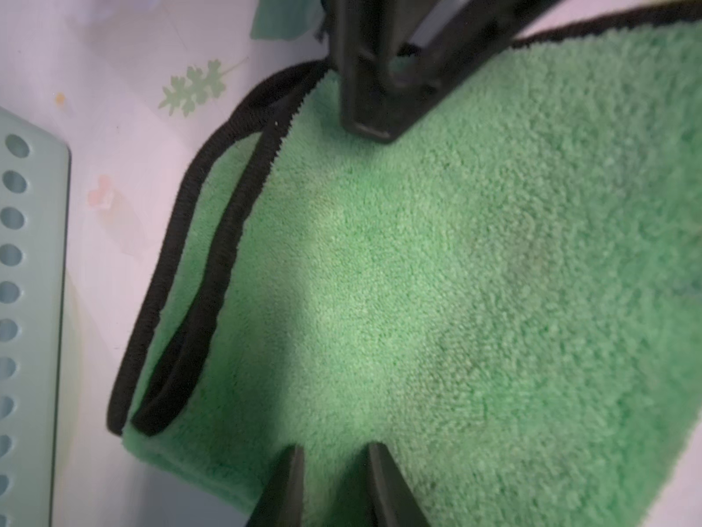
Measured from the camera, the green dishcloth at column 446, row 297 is 8.9cm away.
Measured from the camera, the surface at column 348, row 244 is 9.9cm away.
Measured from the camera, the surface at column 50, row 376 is 12.9cm away.
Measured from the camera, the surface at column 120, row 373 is 11.6cm away.
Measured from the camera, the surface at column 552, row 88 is 8.6cm away.
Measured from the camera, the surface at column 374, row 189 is 9.9cm away.
